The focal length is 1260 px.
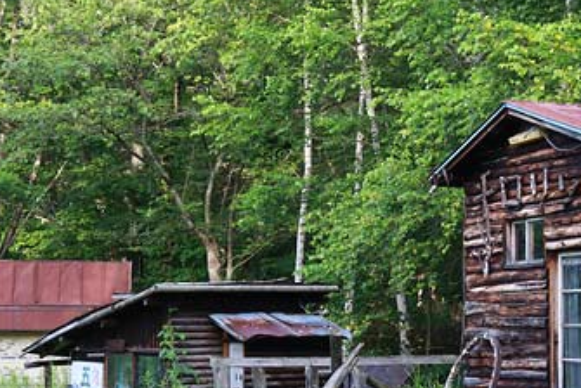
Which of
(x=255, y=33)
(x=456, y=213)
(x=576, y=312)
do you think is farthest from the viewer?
(x=255, y=33)

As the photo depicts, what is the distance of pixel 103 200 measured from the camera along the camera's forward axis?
121 ft

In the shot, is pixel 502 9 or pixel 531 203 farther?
pixel 502 9

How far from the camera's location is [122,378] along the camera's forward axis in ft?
78.1

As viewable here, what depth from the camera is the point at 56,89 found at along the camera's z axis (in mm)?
32569

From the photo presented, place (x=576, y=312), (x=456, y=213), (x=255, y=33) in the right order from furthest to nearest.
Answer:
(x=255, y=33) > (x=456, y=213) > (x=576, y=312)

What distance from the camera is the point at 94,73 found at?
32.0 meters

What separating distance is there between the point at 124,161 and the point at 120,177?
69 cm

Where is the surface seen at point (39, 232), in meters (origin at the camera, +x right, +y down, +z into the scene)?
(-7.12, 1.11, 36.78)

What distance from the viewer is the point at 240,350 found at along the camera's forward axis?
72.6ft

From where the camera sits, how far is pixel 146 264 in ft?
123

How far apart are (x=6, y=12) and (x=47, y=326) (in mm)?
10375

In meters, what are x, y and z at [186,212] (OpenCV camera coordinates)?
(-2.66, 0.47, 32.92)

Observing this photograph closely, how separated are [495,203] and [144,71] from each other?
59.8ft

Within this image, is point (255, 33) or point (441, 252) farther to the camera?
point (255, 33)

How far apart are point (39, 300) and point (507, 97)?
552 inches

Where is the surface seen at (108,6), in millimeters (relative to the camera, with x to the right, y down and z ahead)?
(-4526, -4707, 32036)

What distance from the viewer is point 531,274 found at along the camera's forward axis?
14.8 meters

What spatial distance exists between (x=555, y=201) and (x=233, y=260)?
67.4 feet

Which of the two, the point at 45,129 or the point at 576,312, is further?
the point at 45,129

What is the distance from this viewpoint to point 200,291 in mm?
22151

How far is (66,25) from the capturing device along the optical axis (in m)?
31.8

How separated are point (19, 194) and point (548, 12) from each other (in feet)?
52.8
